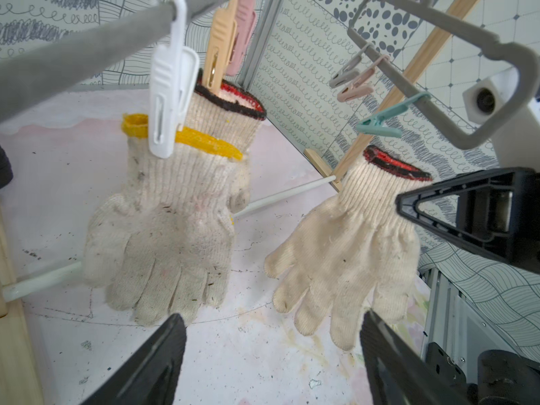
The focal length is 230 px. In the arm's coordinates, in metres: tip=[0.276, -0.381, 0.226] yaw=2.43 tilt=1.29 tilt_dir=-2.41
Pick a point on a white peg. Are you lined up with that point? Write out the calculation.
White peg: pixel (167, 95)
Spot straight below the gripper: (186, 395)
Offset right in the picture ≈ -0.072 m
Offset up in the picture ≈ 0.083 m
Picture right, in the arm's axes = (cos(yaw), sin(yaw)) = (cos(2.43), sin(2.43)) = (-0.757, 0.653)
Picture up, in the arm's axes = (-sin(yaw), cos(yaw)) = (-0.653, -0.757)
Move = offset right * picture right + offset up * picture up = -0.072 * (-0.757, 0.653) + 0.083 * (-0.653, -0.757) = (0.000, -0.110) m
Target = tip + move = (0.276, -0.381) + (0.000, -0.110) = (0.276, -0.491) m
Length of the move = sqrt(0.000^2 + (-0.110)^2) = 0.110 m
Lined up (within 0.02 m)? 0.110 >= 0.02, so no
